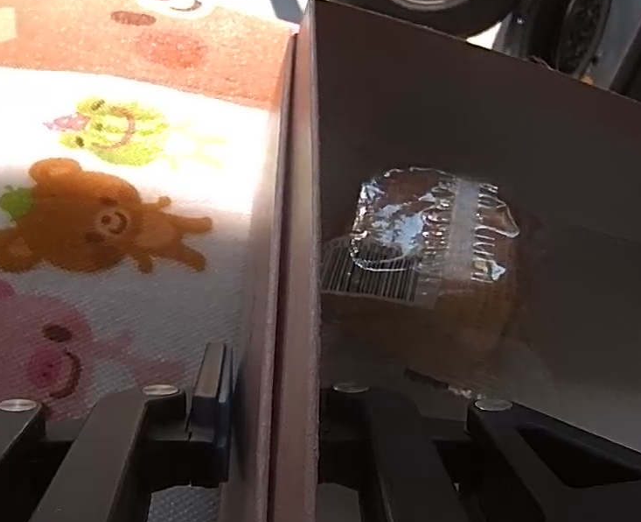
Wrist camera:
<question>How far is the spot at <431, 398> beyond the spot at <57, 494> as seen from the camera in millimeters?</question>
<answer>109</answer>
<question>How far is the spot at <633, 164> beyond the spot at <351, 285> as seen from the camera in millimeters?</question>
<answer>90</answer>
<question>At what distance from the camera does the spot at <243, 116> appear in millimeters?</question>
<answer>265</answer>
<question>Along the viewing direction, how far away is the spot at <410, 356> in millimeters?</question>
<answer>180</answer>
